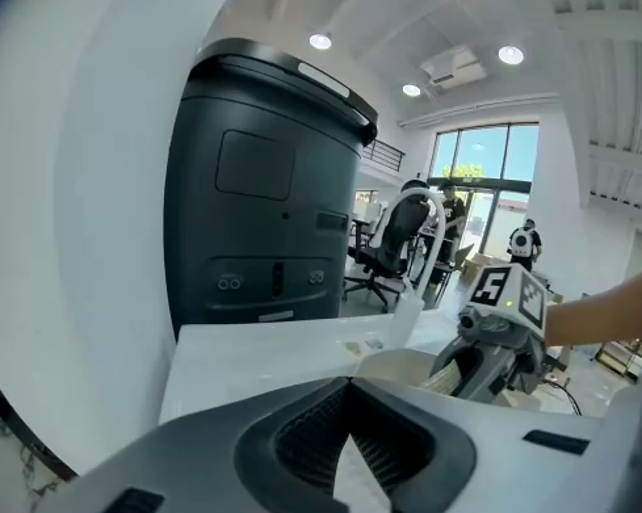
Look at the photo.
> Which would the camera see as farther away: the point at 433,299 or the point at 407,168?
point at 407,168
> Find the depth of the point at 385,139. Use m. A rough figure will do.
5.8
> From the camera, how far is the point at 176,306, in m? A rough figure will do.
0.4
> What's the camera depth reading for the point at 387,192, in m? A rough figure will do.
6.4
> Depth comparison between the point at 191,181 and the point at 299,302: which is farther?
point at 299,302
